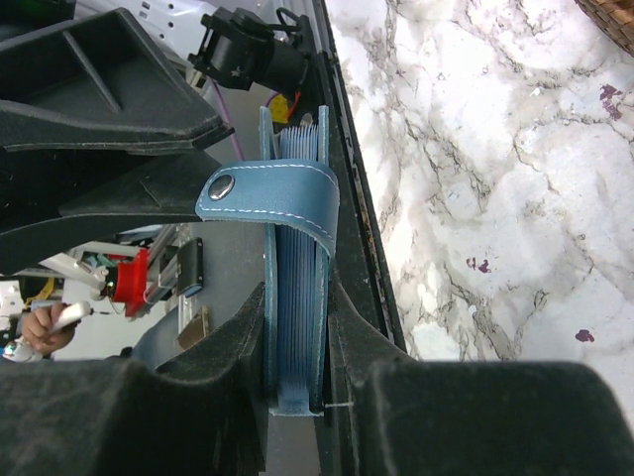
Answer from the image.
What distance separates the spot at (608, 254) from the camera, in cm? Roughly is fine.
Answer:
23 cm or so.
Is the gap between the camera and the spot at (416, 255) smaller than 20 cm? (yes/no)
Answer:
no
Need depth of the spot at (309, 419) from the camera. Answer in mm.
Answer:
432 mm or so.
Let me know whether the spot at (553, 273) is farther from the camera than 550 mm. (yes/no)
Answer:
no
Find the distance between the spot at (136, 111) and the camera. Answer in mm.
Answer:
About 121 mm from the camera.
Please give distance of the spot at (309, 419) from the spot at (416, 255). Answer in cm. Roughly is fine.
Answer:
About 23 cm.
